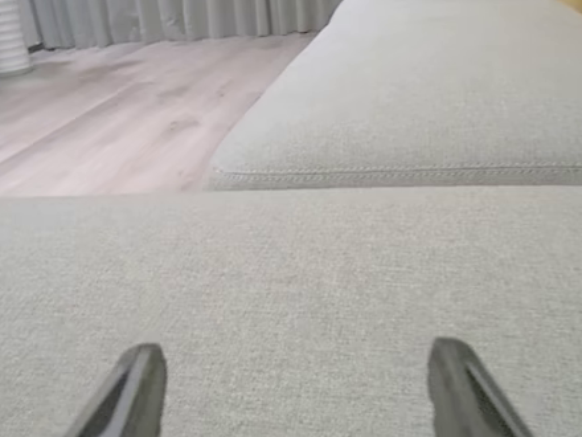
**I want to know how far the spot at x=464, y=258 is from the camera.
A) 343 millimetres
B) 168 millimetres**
A

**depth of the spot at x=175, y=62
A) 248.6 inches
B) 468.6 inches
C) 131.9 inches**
C

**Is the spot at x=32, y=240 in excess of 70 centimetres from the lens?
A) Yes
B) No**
B

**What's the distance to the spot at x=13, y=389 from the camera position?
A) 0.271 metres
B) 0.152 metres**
A

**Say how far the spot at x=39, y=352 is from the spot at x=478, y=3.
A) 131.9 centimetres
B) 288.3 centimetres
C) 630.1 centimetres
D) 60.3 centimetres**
A

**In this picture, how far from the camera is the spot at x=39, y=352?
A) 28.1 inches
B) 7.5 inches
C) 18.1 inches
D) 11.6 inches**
D

